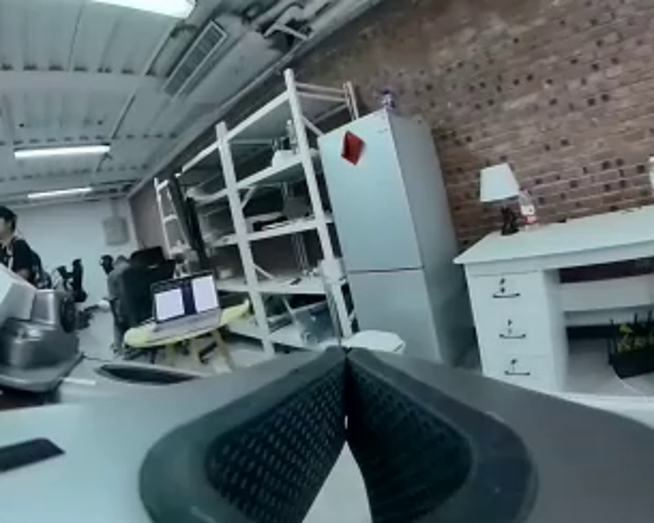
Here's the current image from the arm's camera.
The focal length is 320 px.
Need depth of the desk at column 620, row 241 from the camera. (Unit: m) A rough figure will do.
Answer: 0.89 m
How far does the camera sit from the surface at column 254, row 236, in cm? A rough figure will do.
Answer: 245 cm
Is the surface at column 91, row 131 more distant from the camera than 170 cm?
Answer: Yes
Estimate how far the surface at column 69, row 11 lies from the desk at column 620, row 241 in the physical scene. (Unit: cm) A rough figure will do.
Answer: 356 cm
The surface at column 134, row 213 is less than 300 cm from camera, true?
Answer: No
